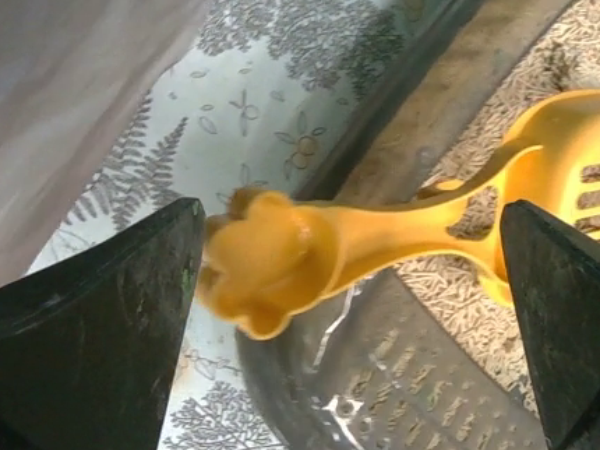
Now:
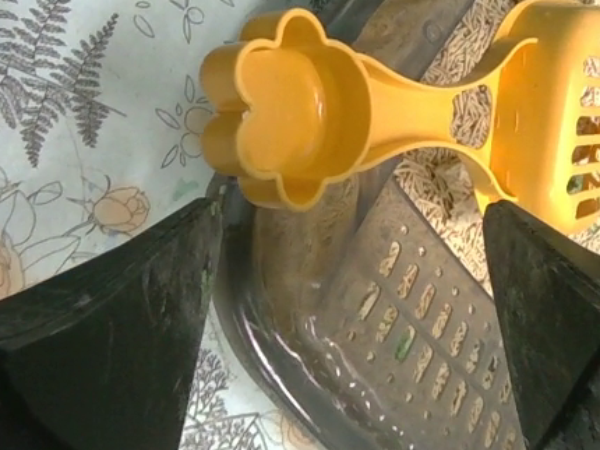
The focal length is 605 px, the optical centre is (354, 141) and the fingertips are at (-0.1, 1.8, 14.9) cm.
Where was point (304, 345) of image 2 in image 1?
[308, 414]
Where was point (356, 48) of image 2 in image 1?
[346, 185]
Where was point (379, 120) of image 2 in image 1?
[355, 251]
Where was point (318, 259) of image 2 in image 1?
[318, 347]
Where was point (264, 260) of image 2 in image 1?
[278, 346]
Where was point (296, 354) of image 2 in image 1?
[302, 419]
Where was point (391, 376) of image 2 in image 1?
[384, 442]
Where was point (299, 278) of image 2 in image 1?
[301, 362]
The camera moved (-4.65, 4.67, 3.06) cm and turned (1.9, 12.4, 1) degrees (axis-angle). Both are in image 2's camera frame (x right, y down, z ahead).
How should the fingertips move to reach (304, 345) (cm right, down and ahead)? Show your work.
Match in image 1: (308, 414)
Lens distortion: small
With the camera's turn undone = (308, 414) rotated by (-1.9, -12.4, -1) degrees = (175, 452)
Disparity in x = 175 - 304 = -129 px
Pixels from centre = 175 - 354 = -179 px
Depth = (focal length * move right - pixels from centre * move ahead) / disparity = (605 * (-4.65) - (-179) * 3.06) / (-129) = (-2813.25 - (-547.74)) / (-129) = -2265.51 / (-129) = 17.6 cm
Right of the camera = (x - centre x) * depth / focal length = (304 - 354) * 17.6 / 605 = -1.5 cm
Down from the camera = (y - centre y) * depth / focal length = (345 - 141) * 17.6 / 605 = 5.9 cm
Offset = (right, down, depth) - fingertips = (-1.5, 5.9, 17.6) - (-0.1, 1.8, 14.9) = (-1.4, 4.1, 2.7) cm
Would the fingertips close on that exact spot? no
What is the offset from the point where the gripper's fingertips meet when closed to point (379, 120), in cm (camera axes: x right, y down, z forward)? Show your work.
Match in image 1: (355, 251)
Lens distortion: small
With the camera's turn undone = (355, 251) rotated by (-1.9, -12.4, -1) degrees = (224, 276)
Disparity in y = 276 - 120 = 156 px
Pixels from centre = 276 - 141 = 135 px
Depth = (focal length * move down - pixels from centre * move ahead) / disparity = (605 * 4.67 - 135 * 3.06) / 156 = (2825.35 - 413.1) / 156 = 2412.25 / 156 = 15.5 cm
Right of the camera = (x - centre x) * depth / focal length = (379 - 354) * 15.5 / 605 = 0.6 cm
Down from the camera = (y - centre y) * depth / focal length = (120 - 141) * 15.5 / 605 = -0.5 cm
Offset = (right, down, depth) - fingertips = (0.6, -0.5, 15.5) - (-0.1, 1.8, 14.9) = (0.7, -2.3, 0.6) cm
Would the fingertips close on that exact spot? no
